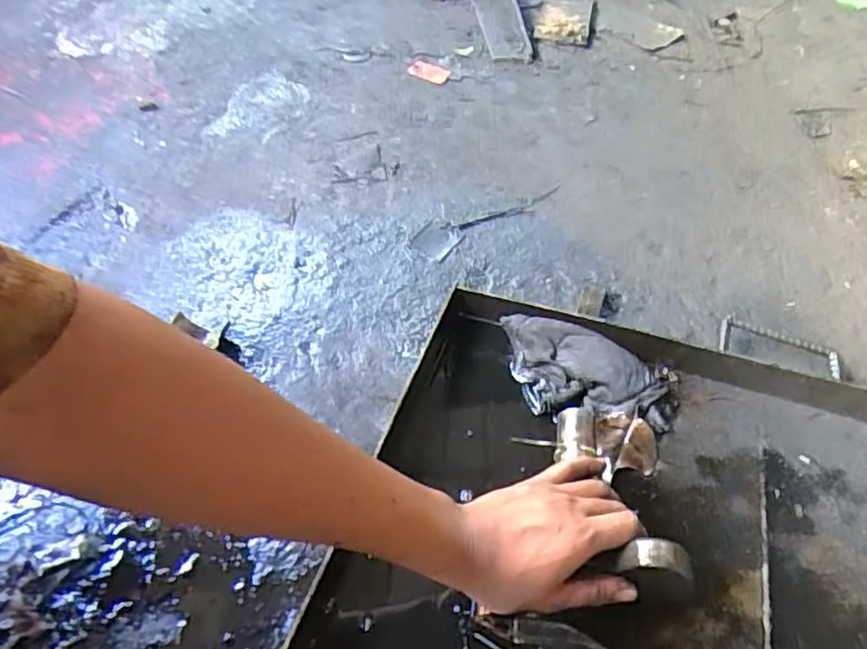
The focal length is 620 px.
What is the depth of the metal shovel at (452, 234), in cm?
82.6
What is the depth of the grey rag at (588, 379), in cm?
63.6
